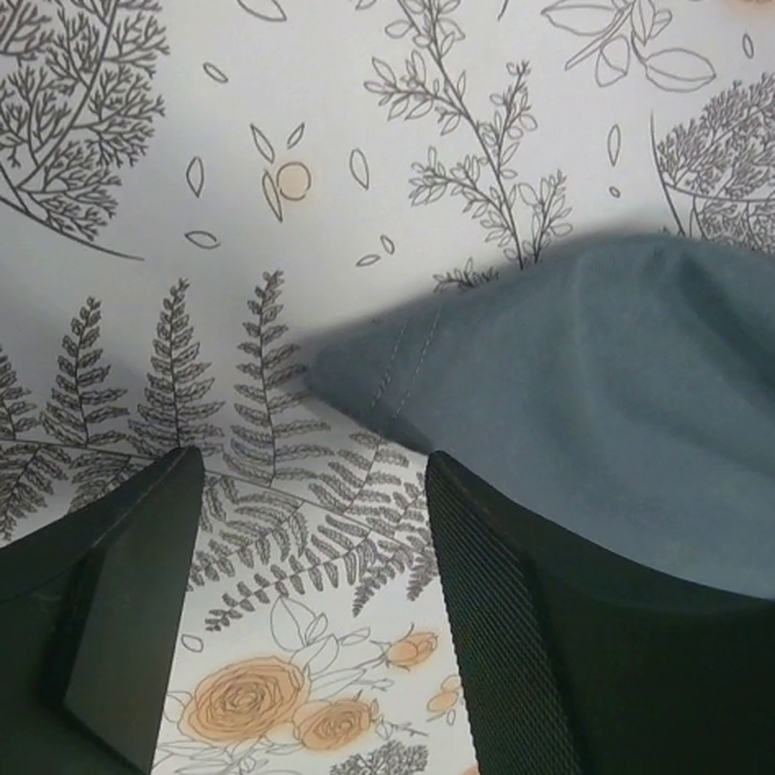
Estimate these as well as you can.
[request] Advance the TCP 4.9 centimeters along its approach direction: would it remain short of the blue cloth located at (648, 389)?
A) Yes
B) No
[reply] B
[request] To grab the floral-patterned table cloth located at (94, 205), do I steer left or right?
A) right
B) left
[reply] B
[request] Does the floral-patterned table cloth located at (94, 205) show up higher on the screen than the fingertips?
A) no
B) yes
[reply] B
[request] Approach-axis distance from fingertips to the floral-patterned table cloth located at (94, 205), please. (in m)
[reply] 0.019 meters
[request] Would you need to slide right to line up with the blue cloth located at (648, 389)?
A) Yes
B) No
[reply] A
